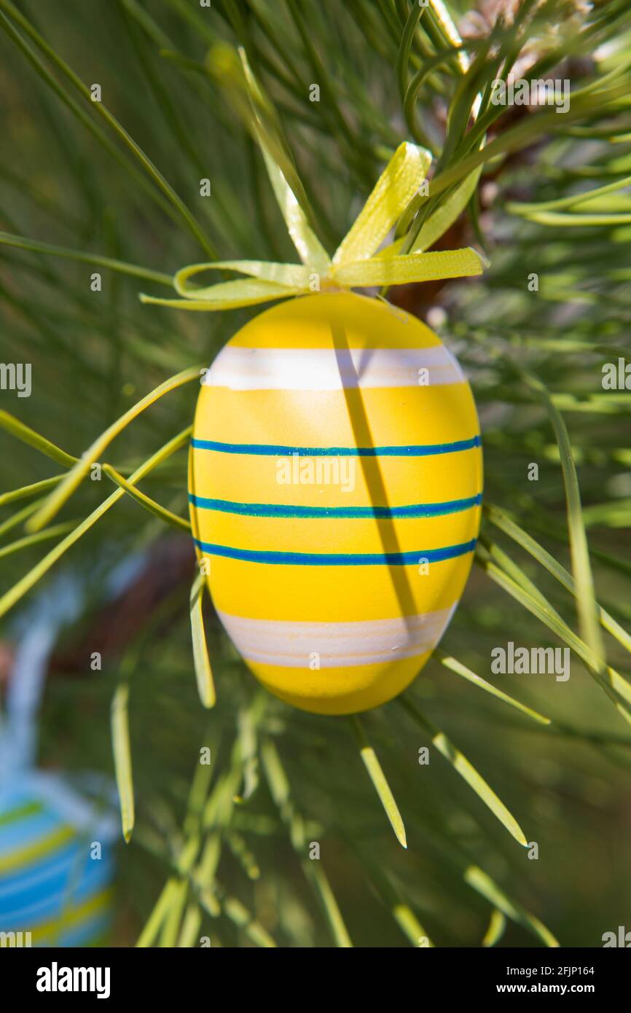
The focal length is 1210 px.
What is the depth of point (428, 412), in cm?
17.7
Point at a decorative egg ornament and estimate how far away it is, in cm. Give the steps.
Pixel: (336, 455)
Endpoints: (328, 710), (405, 143)
Apparent size = √((405 − 328)² + (710 − 143)²) = 572 px
Real size ≈ 8.3 cm
Distance from the camera = focal length × real size ÷ apparent size = 1210 × 8.3 ÷ 572 = 17.6 cm
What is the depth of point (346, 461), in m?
0.17
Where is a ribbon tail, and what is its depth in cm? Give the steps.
Pixel: (410, 269)
Endpoints: (334, 277), (485, 260)
Apparent size = √((485 − 334)² + (277 − 260)²) = 152 px
Real size ≈ 2.1 cm
Distance from the camera = focal length × real size ÷ apparent size = 1210 × 2.1 ÷ 152 = 16.7 cm
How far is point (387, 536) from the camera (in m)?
0.17
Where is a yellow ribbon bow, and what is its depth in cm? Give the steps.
Pixel: (350, 251)
Endpoints: (146, 302), (468, 199)
Apparent size = √((468 − 146)² + (302 − 199)²) = 338 px
Real size ≈ 4.9 cm
Distance from the camera = focal length × real size ÷ apparent size = 1210 × 4.9 ÷ 338 = 17.5 cm
